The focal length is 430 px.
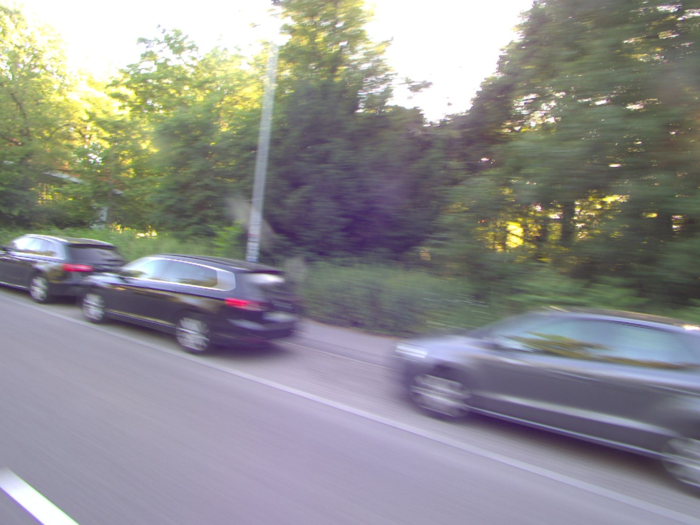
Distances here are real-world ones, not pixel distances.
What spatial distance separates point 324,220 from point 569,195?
619 cm

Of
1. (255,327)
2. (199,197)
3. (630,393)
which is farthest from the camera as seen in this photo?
(199,197)

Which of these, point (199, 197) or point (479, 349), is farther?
point (199, 197)

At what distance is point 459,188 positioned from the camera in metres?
11.5

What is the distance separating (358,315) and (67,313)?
6169 mm

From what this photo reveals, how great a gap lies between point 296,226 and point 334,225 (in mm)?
1481

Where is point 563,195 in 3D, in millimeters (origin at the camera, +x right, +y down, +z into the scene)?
(5518, -1655, 11273)

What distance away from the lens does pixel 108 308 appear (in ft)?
25.5

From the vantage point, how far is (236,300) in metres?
6.40

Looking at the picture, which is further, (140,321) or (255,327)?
(140,321)

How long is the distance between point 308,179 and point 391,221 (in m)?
2.86

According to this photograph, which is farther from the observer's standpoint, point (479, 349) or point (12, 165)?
point (12, 165)

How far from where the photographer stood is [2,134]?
22.2 m

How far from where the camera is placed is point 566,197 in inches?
433

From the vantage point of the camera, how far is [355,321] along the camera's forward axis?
10217 millimetres

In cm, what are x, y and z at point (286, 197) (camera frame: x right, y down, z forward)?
(-187, -185, 1273)

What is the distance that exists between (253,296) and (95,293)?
12.0 feet

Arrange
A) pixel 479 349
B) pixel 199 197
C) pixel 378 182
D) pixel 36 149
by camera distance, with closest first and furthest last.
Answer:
1. pixel 479 349
2. pixel 378 182
3. pixel 199 197
4. pixel 36 149

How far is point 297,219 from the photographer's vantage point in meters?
13.0

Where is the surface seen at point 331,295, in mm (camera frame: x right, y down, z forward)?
(-444, 768, 10575)

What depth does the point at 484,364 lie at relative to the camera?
15.5ft

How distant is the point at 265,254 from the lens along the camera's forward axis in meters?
13.5

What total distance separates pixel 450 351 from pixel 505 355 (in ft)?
1.95
